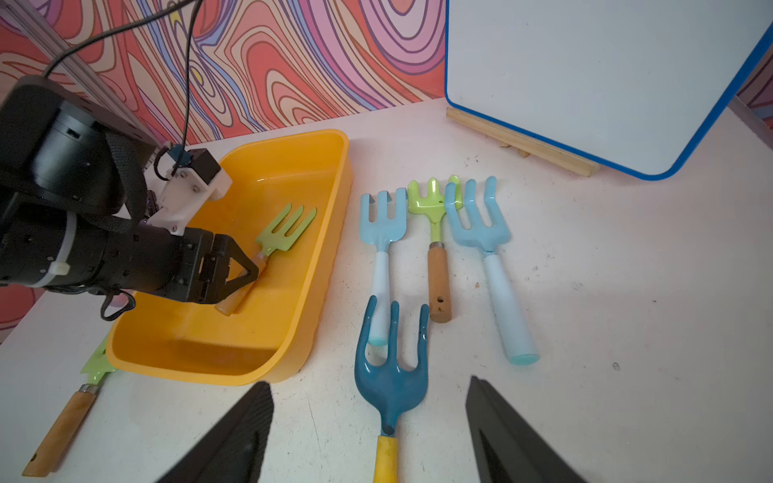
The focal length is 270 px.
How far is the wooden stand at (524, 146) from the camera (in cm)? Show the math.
True size ≈ 22.0 cm
Edges: (446, 116), (594, 173)
Apparent size = √((594 - 446)² + (173 - 116)²) = 159 px
Depth = focal length × true size / apparent size = 270 × 22.0 / 159 = 37.4 cm
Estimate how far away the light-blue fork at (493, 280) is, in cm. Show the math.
True size ≈ 20.8 cm
Edges: (467, 181), (515, 364)
Apparent size = √((515 - 467)² + (364 - 181)²) = 189 px
Depth = focal length × true size / apparent size = 270 × 20.8 / 189 = 29.7 cm
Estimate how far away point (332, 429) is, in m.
0.261
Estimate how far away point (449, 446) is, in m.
0.231
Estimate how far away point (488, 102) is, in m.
0.378
